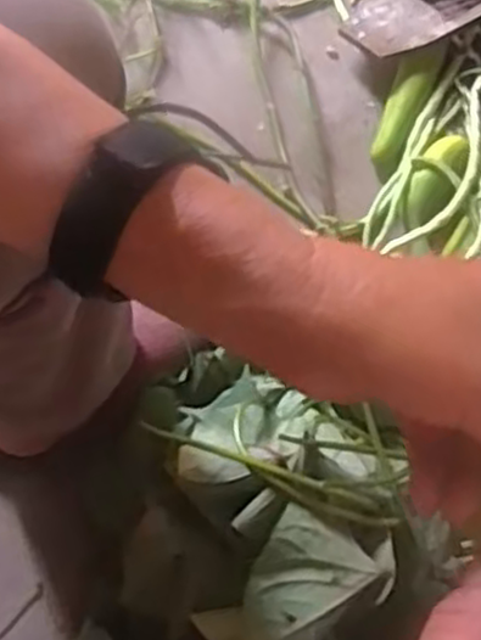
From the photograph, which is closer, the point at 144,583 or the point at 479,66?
the point at 144,583

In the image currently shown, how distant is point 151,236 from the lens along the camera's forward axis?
0.274 m

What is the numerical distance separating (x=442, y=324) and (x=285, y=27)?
2.077ft

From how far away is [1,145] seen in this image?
0.265 metres

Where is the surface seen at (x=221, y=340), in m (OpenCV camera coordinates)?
(-0.007, 0.006, 0.289)

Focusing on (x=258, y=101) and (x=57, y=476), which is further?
(x=258, y=101)

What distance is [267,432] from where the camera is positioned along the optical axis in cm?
64.8

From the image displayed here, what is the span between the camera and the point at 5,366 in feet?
1.730

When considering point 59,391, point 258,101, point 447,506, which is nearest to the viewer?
point 447,506

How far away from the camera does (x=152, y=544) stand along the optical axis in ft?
2.125

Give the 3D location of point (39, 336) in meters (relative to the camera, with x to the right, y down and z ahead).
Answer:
(-0.116, 0.009, 0.481)

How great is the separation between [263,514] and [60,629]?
8.27 inches

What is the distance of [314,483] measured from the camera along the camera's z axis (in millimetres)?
590

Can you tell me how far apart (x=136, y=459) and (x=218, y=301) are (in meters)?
0.420

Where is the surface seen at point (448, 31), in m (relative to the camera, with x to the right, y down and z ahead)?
(0.200, -0.276, 0.782)

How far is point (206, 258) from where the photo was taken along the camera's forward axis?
0.272 metres

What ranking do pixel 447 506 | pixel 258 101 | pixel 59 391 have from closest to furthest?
1. pixel 447 506
2. pixel 59 391
3. pixel 258 101

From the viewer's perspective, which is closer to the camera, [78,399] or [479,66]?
[78,399]

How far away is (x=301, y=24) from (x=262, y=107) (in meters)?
0.109

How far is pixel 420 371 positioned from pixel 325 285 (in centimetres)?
3.9

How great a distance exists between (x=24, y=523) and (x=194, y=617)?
0.567ft

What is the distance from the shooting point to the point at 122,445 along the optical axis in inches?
26.81

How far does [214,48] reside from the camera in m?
0.827
